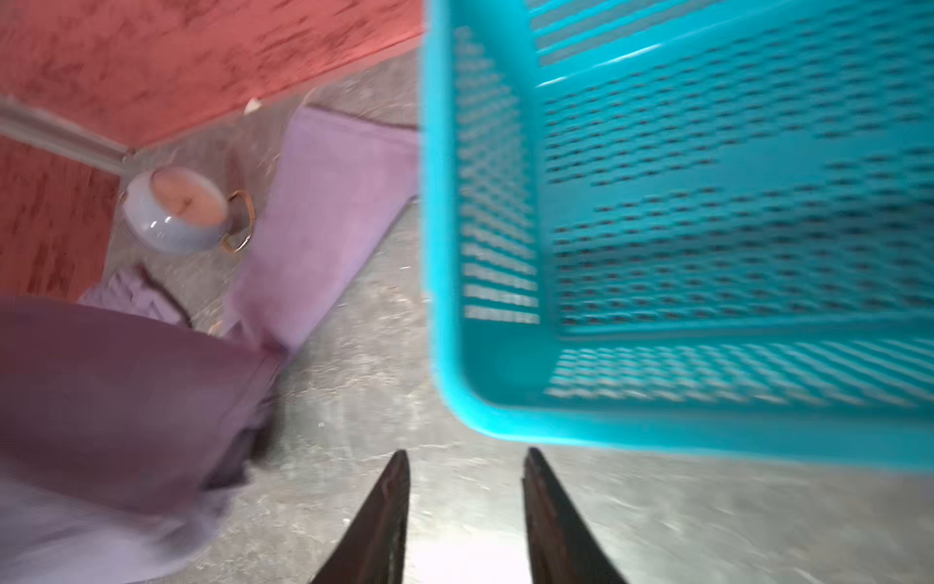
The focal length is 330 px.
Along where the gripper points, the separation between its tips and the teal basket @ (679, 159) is seventeen centimetres.
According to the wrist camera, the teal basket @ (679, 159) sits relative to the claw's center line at six centimetres up.
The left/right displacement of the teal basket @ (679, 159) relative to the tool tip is fifteen centimetres to the right.
